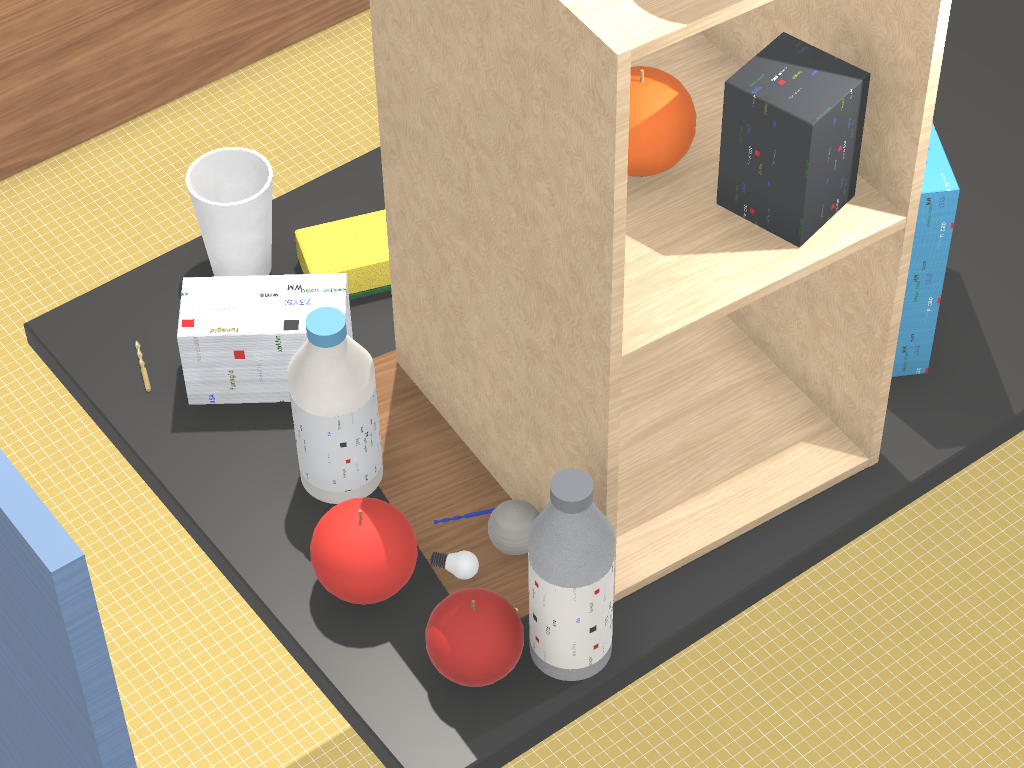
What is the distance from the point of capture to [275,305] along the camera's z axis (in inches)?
72.00

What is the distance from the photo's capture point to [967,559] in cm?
274.3

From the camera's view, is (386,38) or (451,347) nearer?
(386,38)

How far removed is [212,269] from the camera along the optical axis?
1966 mm

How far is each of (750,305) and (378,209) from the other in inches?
14.27

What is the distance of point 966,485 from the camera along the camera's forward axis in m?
2.821

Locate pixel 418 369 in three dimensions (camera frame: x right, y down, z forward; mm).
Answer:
(-76, -12, 1859)

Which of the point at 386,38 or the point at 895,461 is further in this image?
the point at 895,461

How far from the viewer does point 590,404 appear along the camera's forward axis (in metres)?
1.579

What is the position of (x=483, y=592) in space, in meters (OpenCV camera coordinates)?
(-0.021, 0.152, 1.656)

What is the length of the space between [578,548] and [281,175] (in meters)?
1.739

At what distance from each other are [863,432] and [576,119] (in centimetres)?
49.6

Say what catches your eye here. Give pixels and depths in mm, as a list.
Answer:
- bulb [457,563]: 1728 mm
- box [249,332]: 1809 mm

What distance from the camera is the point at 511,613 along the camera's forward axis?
165.0cm

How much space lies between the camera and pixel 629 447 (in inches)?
71.54

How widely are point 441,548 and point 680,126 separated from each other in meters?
0.389

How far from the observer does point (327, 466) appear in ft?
5.779

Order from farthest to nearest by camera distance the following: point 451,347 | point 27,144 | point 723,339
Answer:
point 27,144 > point 723,339 > point 451,347
